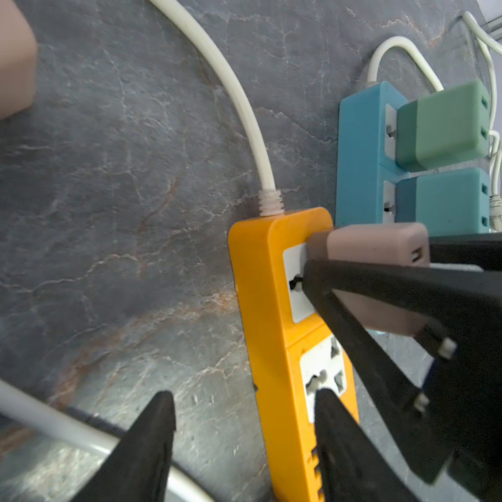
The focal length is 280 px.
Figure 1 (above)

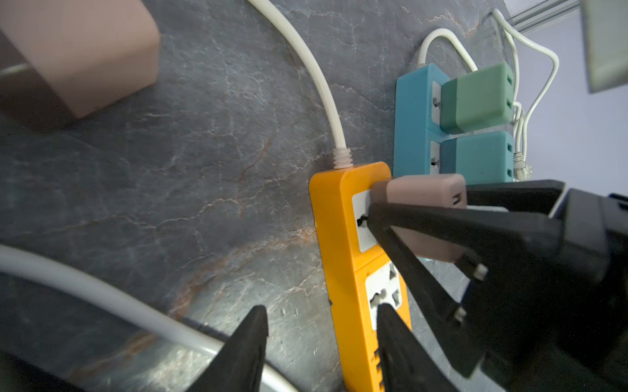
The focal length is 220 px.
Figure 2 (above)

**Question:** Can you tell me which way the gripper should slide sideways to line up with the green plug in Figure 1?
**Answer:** Right.

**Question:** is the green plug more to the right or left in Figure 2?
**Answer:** Right.

